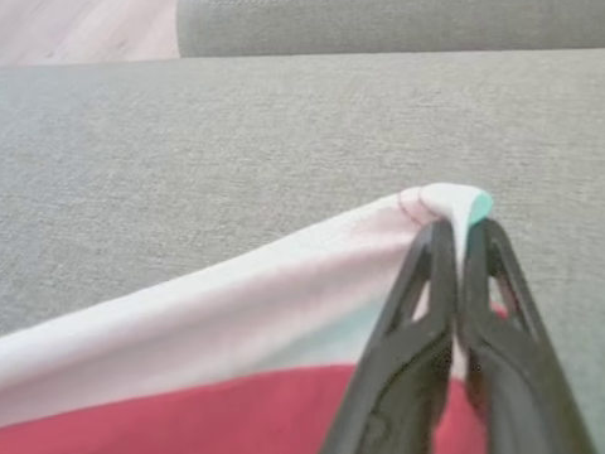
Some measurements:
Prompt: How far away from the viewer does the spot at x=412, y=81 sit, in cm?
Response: In this image, the depth of the spot at x=412, y=81 is roughly 29.0 cm.

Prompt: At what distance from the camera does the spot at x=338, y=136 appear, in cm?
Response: The depth of the spot at x=338, y=136 is 27.7 cm.

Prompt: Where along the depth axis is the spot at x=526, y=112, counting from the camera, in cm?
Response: Along the camera's viewing axis, the spot at x=526, y=112 is 24.5 cm out.

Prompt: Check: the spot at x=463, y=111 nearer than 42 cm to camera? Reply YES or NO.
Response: YES.

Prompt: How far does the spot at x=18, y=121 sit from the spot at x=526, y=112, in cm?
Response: Measured point to point, the spot at x=526, y=112 and the spot at x=18, y=121 are 29.5 cm apart.

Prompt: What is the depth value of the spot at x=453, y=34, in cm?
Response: The distance from the camera to the spot at x=453, y=34 is 43.1 cm.

